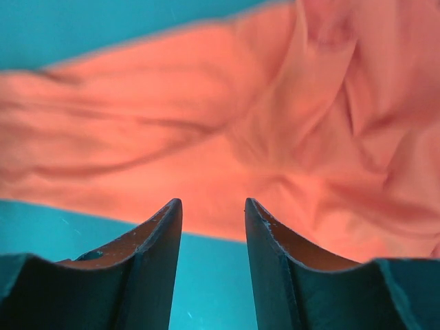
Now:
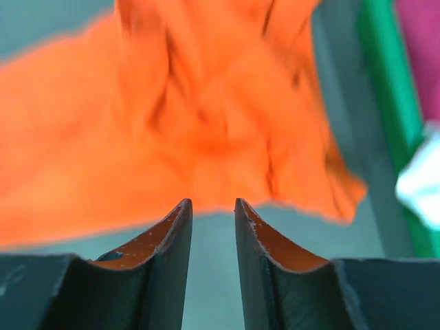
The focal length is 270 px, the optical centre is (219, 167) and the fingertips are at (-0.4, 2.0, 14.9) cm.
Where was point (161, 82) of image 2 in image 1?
[325, 106]
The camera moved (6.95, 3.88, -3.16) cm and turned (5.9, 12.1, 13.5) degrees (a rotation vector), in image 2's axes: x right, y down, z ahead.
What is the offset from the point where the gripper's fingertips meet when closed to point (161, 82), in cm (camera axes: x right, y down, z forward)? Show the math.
Same point in image 1: (325, 106)
Lens distortion: small
Corrected for the turn = (325, 106) rotated by (-5.9, -12.1, -13.5) degrees = (250, 122)
Disparity in x = 250 - 161 = 89 px
Pixels from centre = 250 - 219 = 31 px
Depth = (focal length * move right - pixels from centre * move ahead) / disparity = (270 * 6.95 - 31 * (-3.16)) / 89 = (1876.5 - (-97.96)) / 89 = 1974.46 / 89 = 22.2 cm
Right of the camera = (x - centre x) * depth / focal length = (161 - 219) * 22.2 / 270 = -4.8 cm
Down from the camera = (y - centre y) * depth / focal length = (82 - 167) * 22.2 / 270 = -7.0 cm
Offset = (right, down, depth) - fingertips = (-4.8, -7.0, 22.2) - (-0.4, 2.0, 14.9) = (-4.4, -9.0, 7.3) cm
Between the fingers? no
